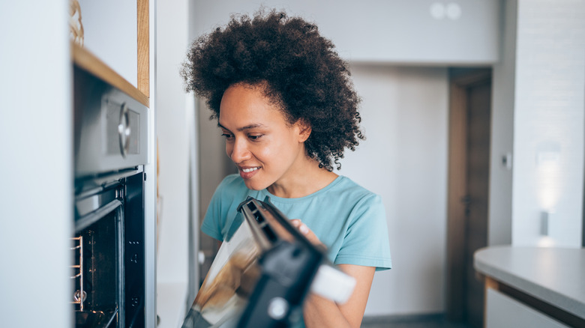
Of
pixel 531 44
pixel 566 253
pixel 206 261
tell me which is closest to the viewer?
pixel 566 253

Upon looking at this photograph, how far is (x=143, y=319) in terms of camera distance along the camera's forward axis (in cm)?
81

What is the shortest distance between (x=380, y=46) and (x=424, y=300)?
254 cm

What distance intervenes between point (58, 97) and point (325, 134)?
3.43ft

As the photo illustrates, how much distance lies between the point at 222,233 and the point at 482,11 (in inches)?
118

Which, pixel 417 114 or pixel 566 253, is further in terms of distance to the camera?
pixel 417 114

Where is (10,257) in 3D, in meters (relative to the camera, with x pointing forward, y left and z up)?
(0.36, 0.25, -0.08)

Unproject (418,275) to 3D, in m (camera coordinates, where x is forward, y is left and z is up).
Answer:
(4.05, -1.26, -1.11)

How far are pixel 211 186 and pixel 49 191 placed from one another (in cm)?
353

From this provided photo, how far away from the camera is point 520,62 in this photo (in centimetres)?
312

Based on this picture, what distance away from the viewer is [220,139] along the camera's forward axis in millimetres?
3832

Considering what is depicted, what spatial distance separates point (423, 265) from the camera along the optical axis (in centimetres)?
405

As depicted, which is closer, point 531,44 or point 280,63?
point 280,63

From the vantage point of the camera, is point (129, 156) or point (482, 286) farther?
point (482, 286)

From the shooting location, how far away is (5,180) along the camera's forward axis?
35cm

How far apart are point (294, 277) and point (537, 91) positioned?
344cm

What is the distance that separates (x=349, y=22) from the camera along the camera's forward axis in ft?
10.3

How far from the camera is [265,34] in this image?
3.91 feet

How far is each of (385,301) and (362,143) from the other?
62.5 inches

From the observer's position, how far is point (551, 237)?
3197 millimetres

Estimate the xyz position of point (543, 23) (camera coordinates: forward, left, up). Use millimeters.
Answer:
(3141, -1949, 1092)

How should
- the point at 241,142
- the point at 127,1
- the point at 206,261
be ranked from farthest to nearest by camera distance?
the point at 206,261, the point at 241,142, the point at 127,1

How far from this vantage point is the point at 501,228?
3.30m
